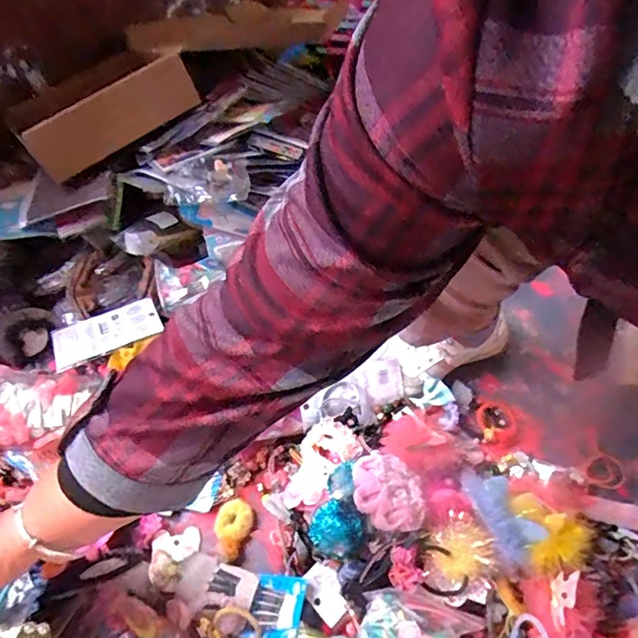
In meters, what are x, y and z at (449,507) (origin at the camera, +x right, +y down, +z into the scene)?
(0.140, 0.201, 0.528)

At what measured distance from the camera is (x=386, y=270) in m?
0.239

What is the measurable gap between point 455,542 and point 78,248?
0.707 m

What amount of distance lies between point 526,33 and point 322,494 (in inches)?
20.31

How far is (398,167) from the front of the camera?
7.85 inches

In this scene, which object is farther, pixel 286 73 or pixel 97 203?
pixel 286 73

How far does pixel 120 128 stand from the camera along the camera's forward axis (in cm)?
129.4

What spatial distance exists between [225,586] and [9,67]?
1.063m

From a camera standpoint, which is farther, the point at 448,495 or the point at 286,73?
the point at 286,73

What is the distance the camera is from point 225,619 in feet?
1.740

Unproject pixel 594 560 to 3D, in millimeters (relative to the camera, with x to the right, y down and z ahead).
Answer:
(300, 264, 540)

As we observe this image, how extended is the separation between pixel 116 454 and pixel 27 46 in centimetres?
104.2

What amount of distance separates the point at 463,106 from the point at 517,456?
55.4cm

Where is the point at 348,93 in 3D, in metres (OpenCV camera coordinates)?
(0.012, -0.093, 0.204)

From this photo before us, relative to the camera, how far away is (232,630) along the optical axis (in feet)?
1.740

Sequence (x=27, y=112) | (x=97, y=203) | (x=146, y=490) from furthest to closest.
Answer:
(x=27, y=112)
(x=97, y=203)
(x=146, y=490)

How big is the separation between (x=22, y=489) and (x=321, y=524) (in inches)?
13.36

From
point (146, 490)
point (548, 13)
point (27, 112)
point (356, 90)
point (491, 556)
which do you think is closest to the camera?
point (548, 13)

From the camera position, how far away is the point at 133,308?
0.715 m

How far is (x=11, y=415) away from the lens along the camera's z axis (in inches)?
22.68

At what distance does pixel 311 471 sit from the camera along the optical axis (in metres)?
0.602

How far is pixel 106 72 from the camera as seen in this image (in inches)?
41.18

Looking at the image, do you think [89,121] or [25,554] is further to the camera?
[89,121]
